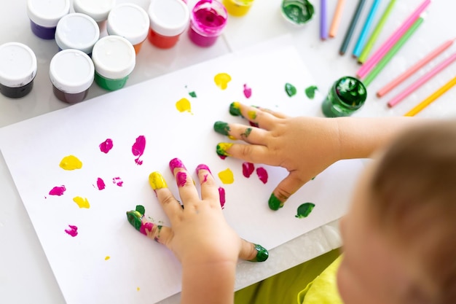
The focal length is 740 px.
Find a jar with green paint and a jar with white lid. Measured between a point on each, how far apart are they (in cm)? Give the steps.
Jar with green paint: at (344, 98), depth: about 70.2 cm
Jar with white lid: at (71, 75), depth: about 64.0 cm
Difference across the image: about 24.6 cm
Depth difference = 70.2 - 64.0 = 6.2 cm
Distance = sqrt(difference across the image^2 + depth difference^2) = sqrt(24.6^2 + 6.2^2) = 25.4 cm
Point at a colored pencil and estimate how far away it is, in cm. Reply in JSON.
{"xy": [392, 52], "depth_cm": 74.3}
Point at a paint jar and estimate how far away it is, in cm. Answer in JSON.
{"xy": [113, 61], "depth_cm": 65.4}
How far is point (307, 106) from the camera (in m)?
0.720
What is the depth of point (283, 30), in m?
0.747
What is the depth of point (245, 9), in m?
0.731
